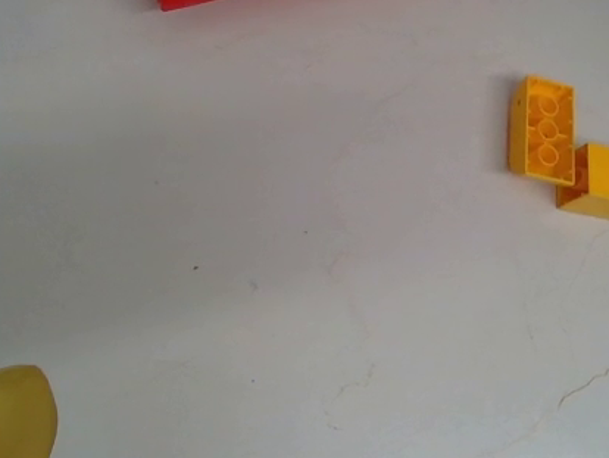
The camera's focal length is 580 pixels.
### How far does point (464,357) lie from the point of view of this shot, in centimeters?
30.8

### depth of point (497,230)
I need it in centimeters.
32.8

### Quick one: depth of point (49,6), in centimeters?
30.9

### Measure point (397,389) to point (336,405), straight line. I need it in centimeters.
3.3

### depth from camera for point (397,389)
I need it in centimeters.
29.7

### What distance is point (383,243) from the camera at, in centimeters?
31.4

### How far off is point (180,184) from whoever took this picture, in centimeters?
30.0

